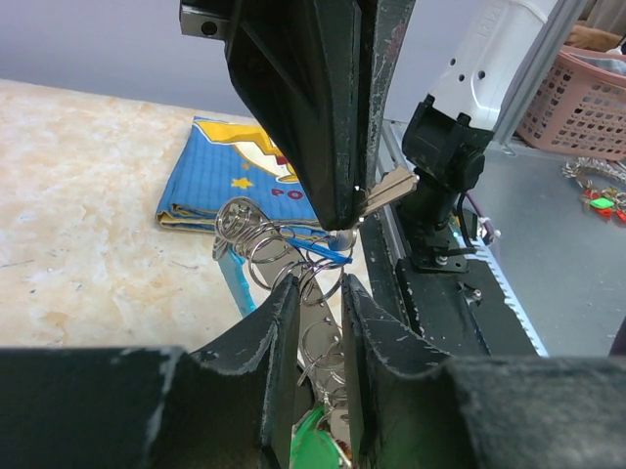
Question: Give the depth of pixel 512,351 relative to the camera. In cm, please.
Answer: 36.1 centimeters

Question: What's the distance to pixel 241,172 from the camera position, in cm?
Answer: 49.0 centimeters

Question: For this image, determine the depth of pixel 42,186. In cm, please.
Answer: 41.8 centimeters

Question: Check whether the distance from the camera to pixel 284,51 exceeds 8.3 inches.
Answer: no

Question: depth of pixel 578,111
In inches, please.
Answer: 27.6 inches

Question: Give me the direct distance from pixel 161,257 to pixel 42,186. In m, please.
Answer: 0.175 meters

